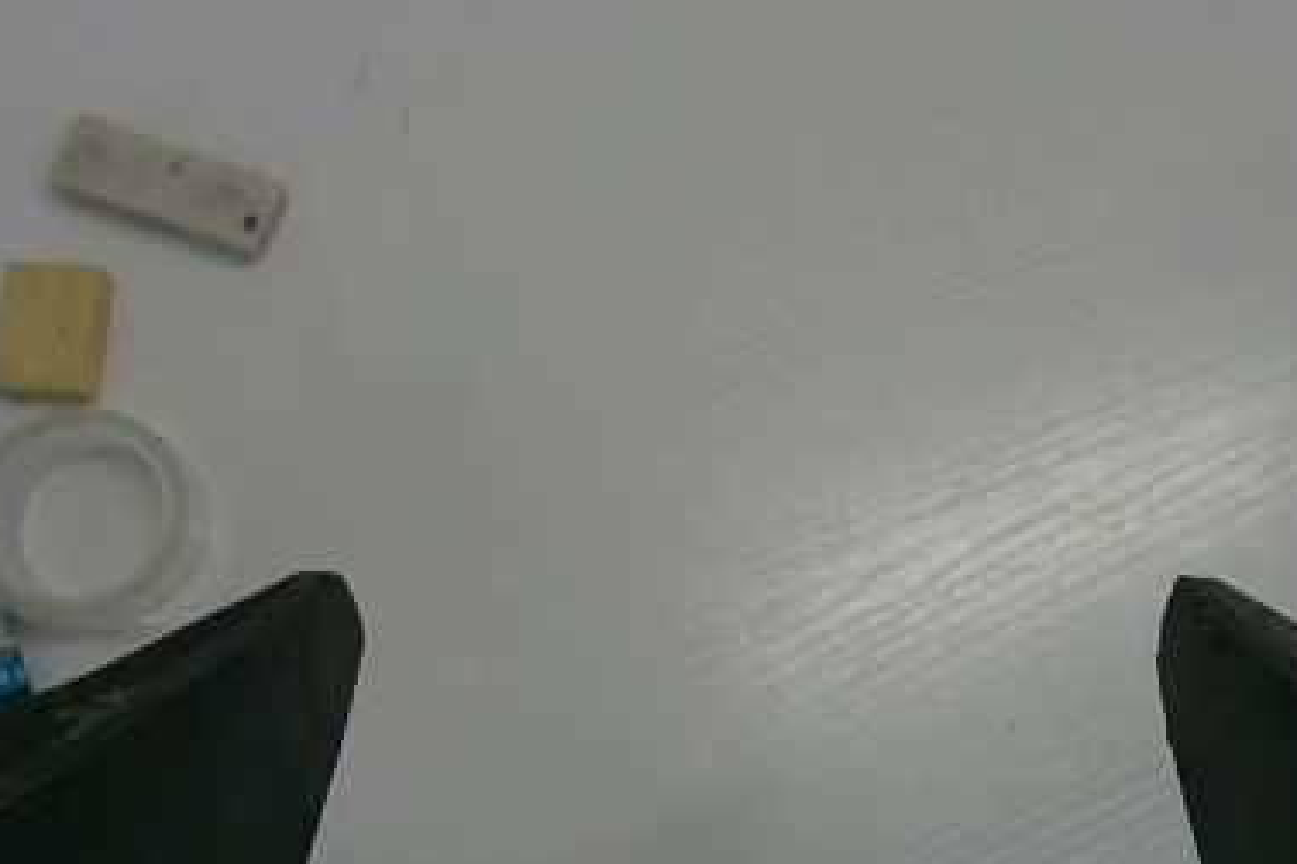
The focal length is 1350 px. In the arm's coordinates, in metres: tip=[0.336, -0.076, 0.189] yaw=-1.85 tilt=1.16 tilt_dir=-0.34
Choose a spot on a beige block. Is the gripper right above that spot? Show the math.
Beige block: at (56, 332)
Spot straight below the gripper: (676, 727)
Offset right in the image ~ -0.153 m
Offset up in the image ~ 0.090 m
Image right, in the arm's axes = (cos(yaw), sin(yaw)) = (cos(-1.85), sin(-1.85)) = (-0.276, -0.961)
Image up, in the arm's axes = (-sin(yaw), cos(yaw)) = (0.961, -0.276)
Move = offset right * image right + offset up * image up = -0.153 * (-0.276, -0.961) + 0.090 * (0.961, -0.276) = (0.129, 0.122) m
Goal = tip + move = (0.336, -0.076) + (0.129, 0.122) = (0.465, 0.046) m
Distance to move = sqrt(0.129**2 + 0.122**2) = 0.178 m
Lined up (within 0.02 m)? 0.178 >= 0.02, so no
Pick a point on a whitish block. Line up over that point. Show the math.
Whitish block: at (170, 184)
Spot straight below the gripper: (676, 727)
Offset right in the image ~ -0.131 m
Offset up in the image ~ 0.130 m
Image right, in the arm's axes = (cos(yaw), sin(yaw)) = (cos(-1.85), sin(-1.85)) = (-0.276, -0.961)
Image up, in the arm's axes = (-sin(yaw), cos(yaw)) = (0.961, -0.276)
Move = offset right * image right + offset up * image up = -0.131 * (-0.276, -0.961) + 0.130 * (0.961, -0.276) = (0.161, 0.090) m
Goal = tip + move = (0.336, -0.076) + (0.161, 0.090) = (0.497, 0.014) m
Distance to move = sqrt(0.161**2 + 0.090**2) = 0.184 m
Already lined up (within 0.02 m)? 0.184 >= 0.02, so no
